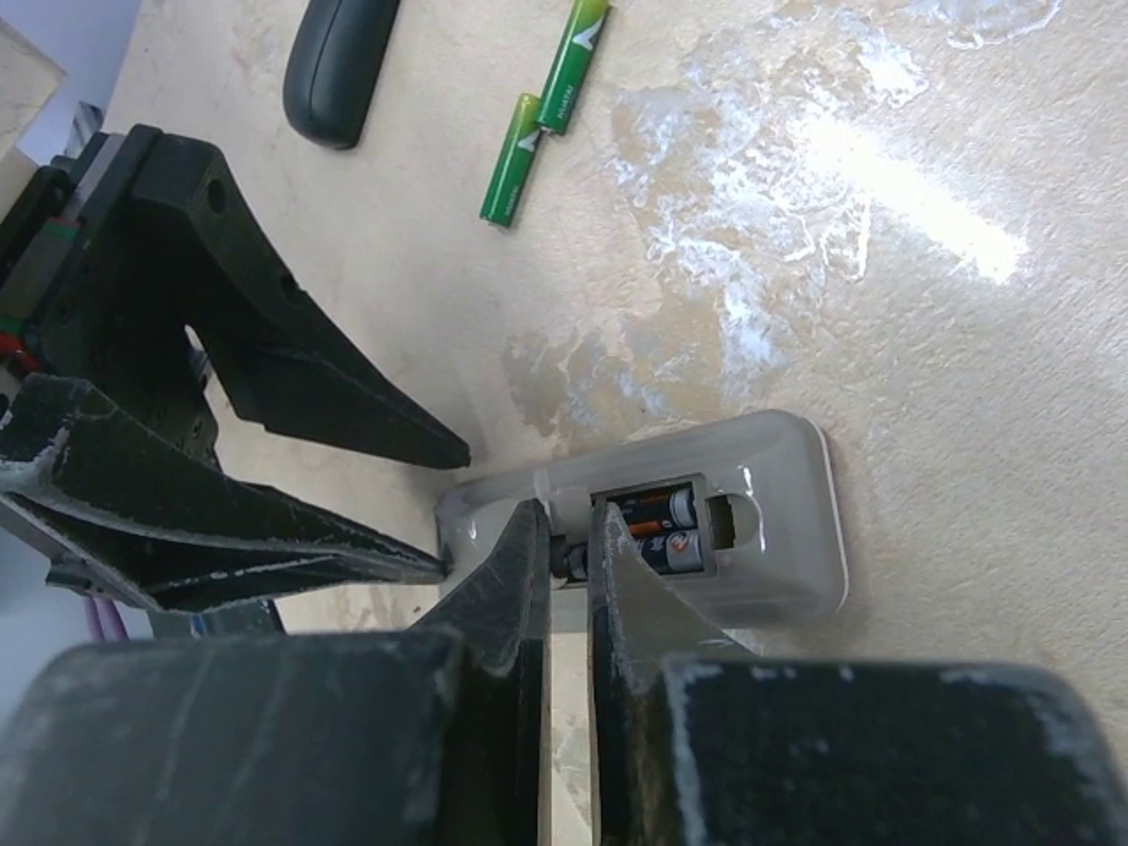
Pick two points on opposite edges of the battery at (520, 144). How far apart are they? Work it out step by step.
Actual size ≈ 4.2 cm
Opposite edges: (494, 223), (536, 98)
Size in the image = √((536 − 494)² + (223 − 98)²) = 132 px
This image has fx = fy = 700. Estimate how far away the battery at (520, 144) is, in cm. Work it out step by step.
Distance from the camera = focal length × actual size / size in the image = 700 × 4.2 / 132 = 22.3 cm
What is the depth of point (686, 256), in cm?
19.5
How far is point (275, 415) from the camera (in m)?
0.216
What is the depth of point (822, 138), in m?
0.171
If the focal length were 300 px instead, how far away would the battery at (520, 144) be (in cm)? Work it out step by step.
Distance from the camera = focal length × actual size / size in the image = 300 × 4.2 / 132 = 9.5 cm
